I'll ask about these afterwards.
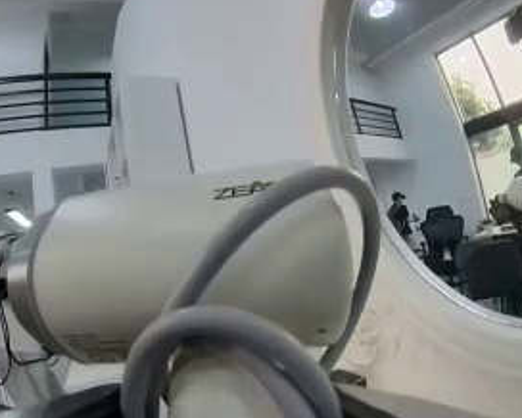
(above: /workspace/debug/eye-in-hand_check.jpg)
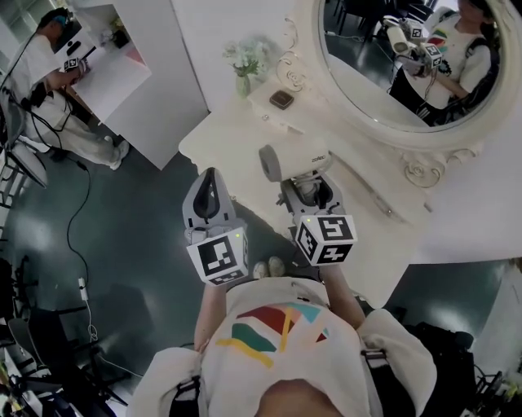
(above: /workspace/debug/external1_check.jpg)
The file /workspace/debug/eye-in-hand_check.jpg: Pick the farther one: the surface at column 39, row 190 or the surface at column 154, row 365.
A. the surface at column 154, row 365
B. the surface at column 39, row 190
B.
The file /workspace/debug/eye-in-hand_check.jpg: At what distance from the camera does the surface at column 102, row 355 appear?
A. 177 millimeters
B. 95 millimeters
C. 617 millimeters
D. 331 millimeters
B.
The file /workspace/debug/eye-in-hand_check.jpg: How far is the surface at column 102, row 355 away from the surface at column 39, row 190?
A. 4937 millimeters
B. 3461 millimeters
B.
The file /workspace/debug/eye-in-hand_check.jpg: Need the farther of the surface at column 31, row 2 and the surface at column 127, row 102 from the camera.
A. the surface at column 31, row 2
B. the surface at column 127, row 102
A.
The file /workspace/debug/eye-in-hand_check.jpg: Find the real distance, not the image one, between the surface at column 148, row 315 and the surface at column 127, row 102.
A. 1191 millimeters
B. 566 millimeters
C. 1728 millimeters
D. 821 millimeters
A.
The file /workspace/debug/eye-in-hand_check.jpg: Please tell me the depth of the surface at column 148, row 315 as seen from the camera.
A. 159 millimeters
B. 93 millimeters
B.
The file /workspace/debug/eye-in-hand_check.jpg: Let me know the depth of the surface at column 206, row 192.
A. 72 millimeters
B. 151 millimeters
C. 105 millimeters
C.
